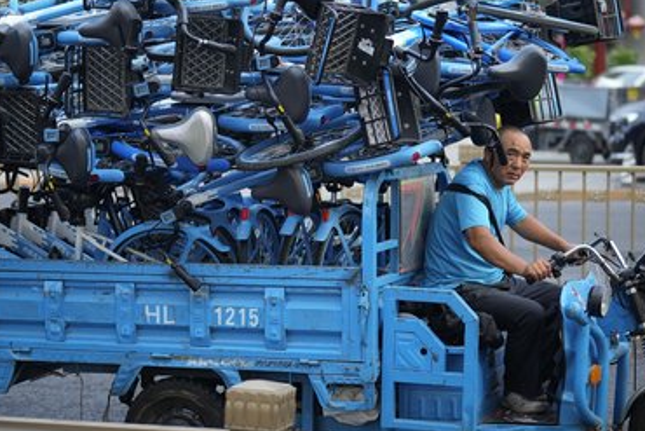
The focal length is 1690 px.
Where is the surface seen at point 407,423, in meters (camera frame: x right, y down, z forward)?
(0.40, 0.99, 8.11)

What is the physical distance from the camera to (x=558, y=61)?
28.8ft

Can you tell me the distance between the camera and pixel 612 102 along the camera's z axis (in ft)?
105

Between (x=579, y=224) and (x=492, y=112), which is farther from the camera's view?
(x=579, y=224)

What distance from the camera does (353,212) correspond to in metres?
8.77

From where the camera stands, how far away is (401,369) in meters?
8.04

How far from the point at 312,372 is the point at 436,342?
61 centimetres

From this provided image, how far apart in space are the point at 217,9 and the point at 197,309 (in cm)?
148

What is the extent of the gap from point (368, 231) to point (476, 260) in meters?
0.71

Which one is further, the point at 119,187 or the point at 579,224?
the point at 579,224

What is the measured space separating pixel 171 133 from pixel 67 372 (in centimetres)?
154

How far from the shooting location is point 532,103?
8608 millimetres

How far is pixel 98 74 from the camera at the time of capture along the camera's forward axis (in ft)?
27.2

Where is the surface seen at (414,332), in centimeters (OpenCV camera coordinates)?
(43, 55, 801)

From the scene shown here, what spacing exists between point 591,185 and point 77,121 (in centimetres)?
695

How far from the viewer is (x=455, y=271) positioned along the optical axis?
8.44 meters

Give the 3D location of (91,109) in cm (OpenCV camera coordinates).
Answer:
(-113, -52, 828)

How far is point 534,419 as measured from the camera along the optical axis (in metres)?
8.10

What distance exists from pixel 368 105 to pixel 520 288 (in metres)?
1.32

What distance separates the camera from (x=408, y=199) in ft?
28.1
